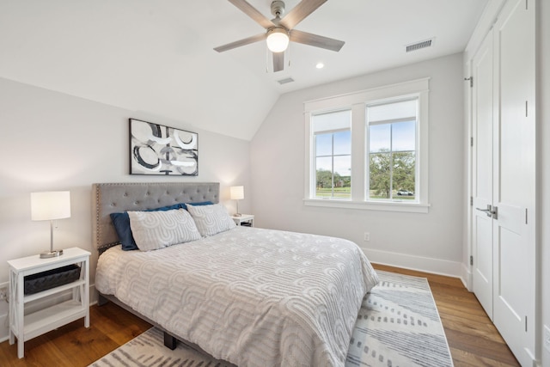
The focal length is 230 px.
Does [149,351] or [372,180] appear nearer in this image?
[149,351]

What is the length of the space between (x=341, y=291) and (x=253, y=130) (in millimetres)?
3521

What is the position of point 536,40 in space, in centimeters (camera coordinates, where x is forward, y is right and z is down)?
(142, 161, -88)

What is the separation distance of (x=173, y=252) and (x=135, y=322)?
700 millimetres

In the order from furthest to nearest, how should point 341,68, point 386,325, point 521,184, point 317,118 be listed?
1. point 317,118
2. point 341,68
3. point 386,325
4. point 521,184

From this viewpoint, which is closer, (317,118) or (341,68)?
(341,68)

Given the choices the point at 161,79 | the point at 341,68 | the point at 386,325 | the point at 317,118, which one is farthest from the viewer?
the point at 317,118

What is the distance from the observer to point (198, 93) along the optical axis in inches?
126

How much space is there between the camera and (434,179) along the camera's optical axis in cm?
313

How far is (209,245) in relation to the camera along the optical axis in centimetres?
238

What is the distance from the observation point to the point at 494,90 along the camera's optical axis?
79.4 inches

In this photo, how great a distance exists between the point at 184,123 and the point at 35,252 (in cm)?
214

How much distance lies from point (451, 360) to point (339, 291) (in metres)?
0.94

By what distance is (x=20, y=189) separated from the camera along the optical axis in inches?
77.2

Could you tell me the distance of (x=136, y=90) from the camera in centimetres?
263

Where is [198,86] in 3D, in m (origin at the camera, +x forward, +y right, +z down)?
(3.13, -1.03, -1.31)

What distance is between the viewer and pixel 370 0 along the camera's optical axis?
2078mm

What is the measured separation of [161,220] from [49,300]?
1.14 meters

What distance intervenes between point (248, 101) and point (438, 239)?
3501 millimetres

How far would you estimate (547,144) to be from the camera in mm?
1338

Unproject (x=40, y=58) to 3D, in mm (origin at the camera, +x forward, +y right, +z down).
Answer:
(1941, -1965, -1046)

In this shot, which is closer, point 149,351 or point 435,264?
point 149,351

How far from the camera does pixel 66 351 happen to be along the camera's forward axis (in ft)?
5.70
